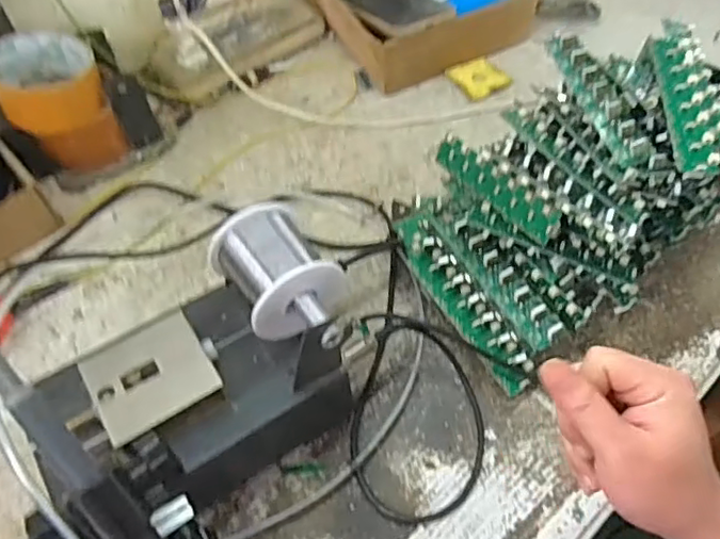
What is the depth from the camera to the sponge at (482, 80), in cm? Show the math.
Opposite edges: (446, 71), (511, 82)
Physical size across the view ≈ 7.4 cm
Size in pixels = √((511 - 446)² + (82 - 71)²) = 66 px
Focal length ≈ 640 px
Distance = focal length · physical size / size in pixels = 640 · 7.4 / 66 = 71.8 cm
